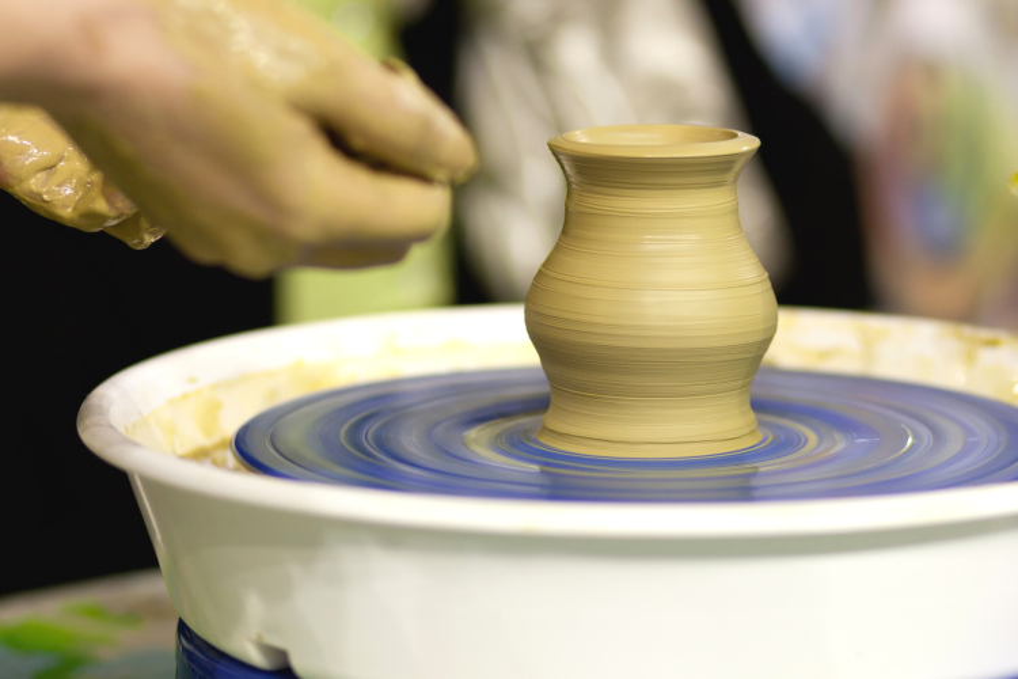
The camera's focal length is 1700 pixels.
Tell me how wide the clay vase at pixel <650, 296> is. Answer in centimetres.
Roughly 9.0 cm.
